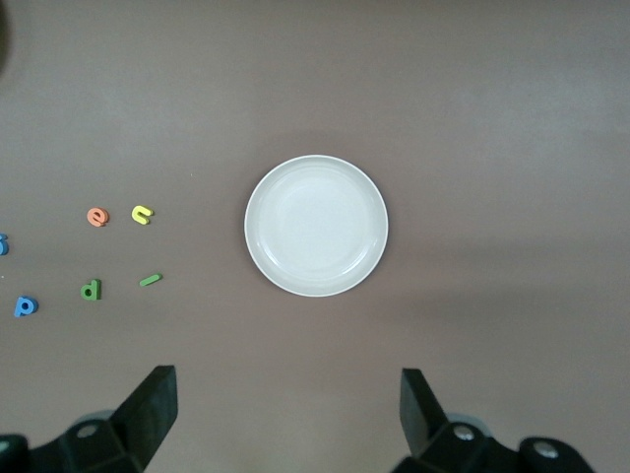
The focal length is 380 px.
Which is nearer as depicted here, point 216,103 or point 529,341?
point 216,103

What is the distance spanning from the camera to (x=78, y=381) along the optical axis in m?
0.60

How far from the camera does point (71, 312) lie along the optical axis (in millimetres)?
578

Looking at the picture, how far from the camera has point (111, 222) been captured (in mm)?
552

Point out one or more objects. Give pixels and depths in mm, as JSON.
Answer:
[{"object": "beige plate", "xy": [315, 226], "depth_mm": 547}]

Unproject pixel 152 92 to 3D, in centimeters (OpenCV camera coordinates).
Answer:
(-22.7, -20.0, 52.0)

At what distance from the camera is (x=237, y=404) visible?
60.3 cm

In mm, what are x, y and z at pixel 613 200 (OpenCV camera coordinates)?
(426, -54, 542)

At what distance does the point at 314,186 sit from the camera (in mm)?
537

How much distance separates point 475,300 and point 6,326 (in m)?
0.72

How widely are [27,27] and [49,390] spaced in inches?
21.10

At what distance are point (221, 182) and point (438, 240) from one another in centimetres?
32.3

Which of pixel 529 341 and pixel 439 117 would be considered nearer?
pixel 439 117

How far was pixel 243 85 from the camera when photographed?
51.7 centimetres

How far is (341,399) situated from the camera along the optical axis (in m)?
0.60

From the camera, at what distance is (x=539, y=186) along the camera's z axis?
0.54 m

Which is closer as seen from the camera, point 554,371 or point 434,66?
point 434,66

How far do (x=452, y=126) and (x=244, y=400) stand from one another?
516 millimetres
